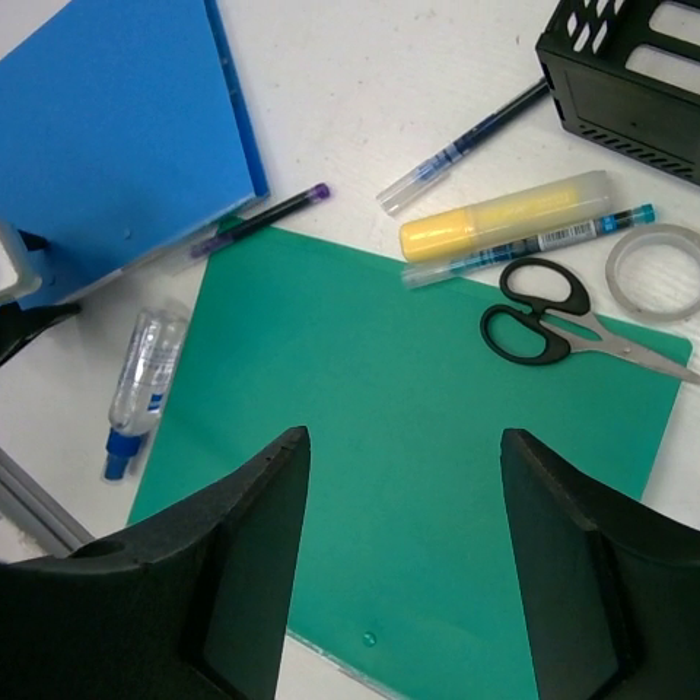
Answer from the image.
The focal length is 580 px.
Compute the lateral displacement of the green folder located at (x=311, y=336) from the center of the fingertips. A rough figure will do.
It's 6 cm to the left.
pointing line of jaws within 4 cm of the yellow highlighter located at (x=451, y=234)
Nope
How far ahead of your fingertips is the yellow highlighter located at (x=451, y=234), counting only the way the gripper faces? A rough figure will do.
18 cm from the fingertips.
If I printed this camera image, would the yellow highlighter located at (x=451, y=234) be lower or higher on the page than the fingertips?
The yellow highlighter located at (x=451, y=234) is higher in the camera image.
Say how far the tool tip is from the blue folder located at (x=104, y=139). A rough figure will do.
Around 42 cm, I'd say.
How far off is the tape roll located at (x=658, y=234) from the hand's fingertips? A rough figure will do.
That's about 19 cm.
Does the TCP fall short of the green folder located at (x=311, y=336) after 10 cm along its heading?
Yep
